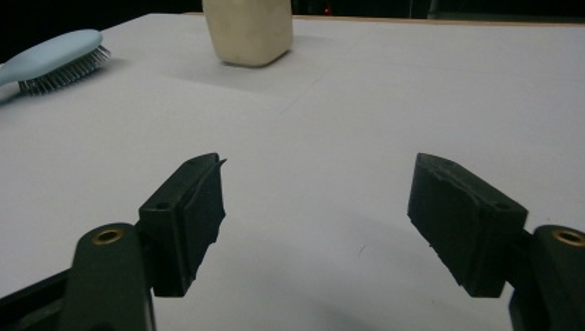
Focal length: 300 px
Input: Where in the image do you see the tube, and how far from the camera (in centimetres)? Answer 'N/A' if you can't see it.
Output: N/A
